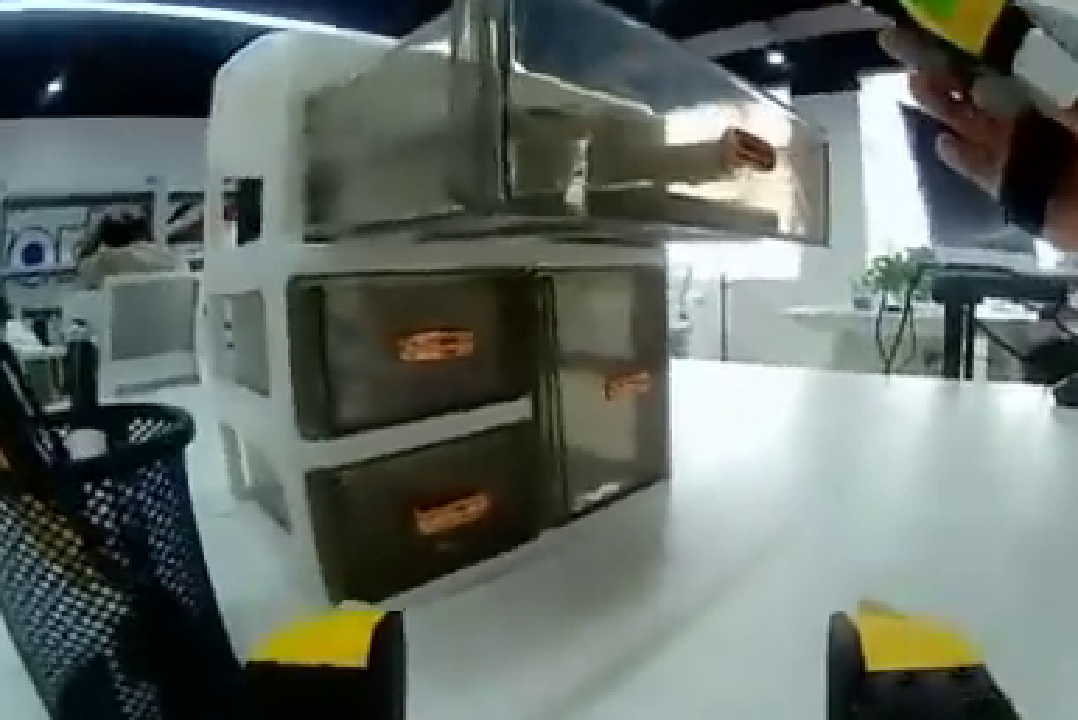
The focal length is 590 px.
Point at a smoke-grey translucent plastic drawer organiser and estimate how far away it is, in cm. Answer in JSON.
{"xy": [508, 326], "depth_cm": 25.9}
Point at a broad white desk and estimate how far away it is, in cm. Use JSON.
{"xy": [1054, 606], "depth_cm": 17.4}
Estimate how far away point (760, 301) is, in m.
4.684
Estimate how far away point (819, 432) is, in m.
0.477
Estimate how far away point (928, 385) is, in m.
0.655
